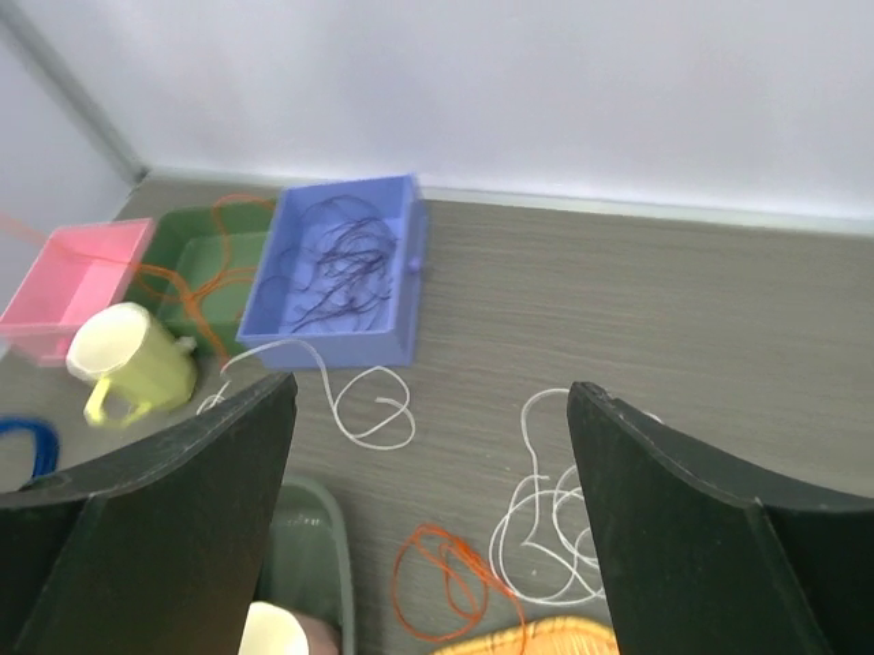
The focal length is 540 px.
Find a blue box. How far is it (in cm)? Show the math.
Pixel: (337, 280)
Opposite edges: (261, 259), (420, 277)
Span in pixels = √((420 - 261)² + (277 - 259)²) = 160 px
Physical span ≈ 18.2 cm
Depth = focal length × physical span / span in pixels = 540 × 18.2 / 160 = 61.4 cm
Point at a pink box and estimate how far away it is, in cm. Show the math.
Pixel: (68, 285)
Opposite edges: (30, 358), (112, 222)
Span in pixels = √((112 - 30)² + (358 - 222)²) = 159 px
Physical span ≈ 19.8 cm
Depth = focal length × physical span / span in pixels = 540 × 19.8 / 159 = 67.2 cm
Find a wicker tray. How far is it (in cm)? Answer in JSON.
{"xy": [563, 635], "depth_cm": 39.4}
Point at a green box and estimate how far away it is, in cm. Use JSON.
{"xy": [186, 246], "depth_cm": 74.2}
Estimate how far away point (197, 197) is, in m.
0.811
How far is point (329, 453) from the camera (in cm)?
53.5
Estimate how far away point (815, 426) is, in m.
0.458
